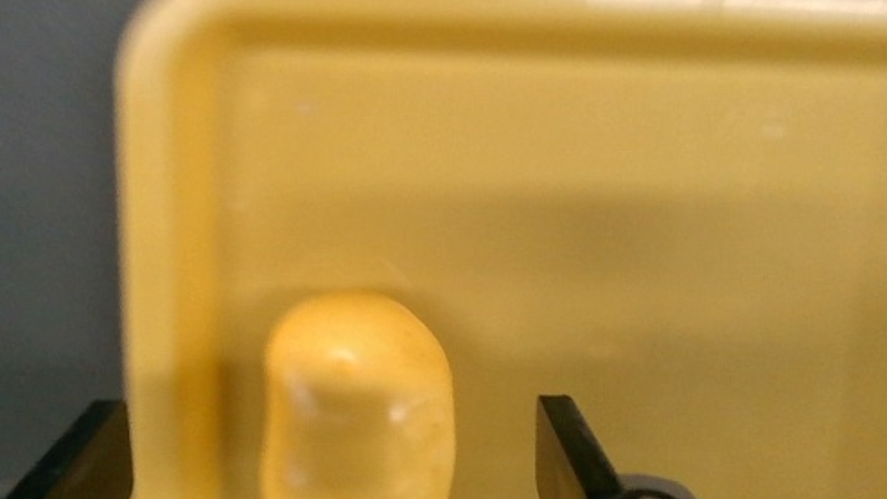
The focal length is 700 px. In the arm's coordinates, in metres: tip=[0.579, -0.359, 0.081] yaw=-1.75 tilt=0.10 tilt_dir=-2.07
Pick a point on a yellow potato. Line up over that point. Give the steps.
Yellow potato: pixel (354, 451)
Where the gripper would land: (329, 367)
Gap right in the image ~ 0.007 m
Gap up in the image ~ -0.025 m
Image right, in the arm's axes = (cos(yaw), sin(yaw)) = (cos(-1.75), sin(-1.75)) = (-0.178, -0.984)
Image up, in the arm's axes = (-sin(yaw), cos(yaw)) = (0.984, -0.178)
Move = gap right * image right + gap up * image up = 0.007 * (-0.178, -0.984) + (-0.025) * (0.984, -0.178) = (-0.026, -0.002) m
New position = tip + move = (0.579, -0.359) + (-0.026, -0.002) = (0.553, -0.361) m
Distance to move = sqrt((-0.026)**2 + (-0.002)**2) = 0.026 m
Lined up already (within 0.02 m)? 0.026 >= 0.02, so no
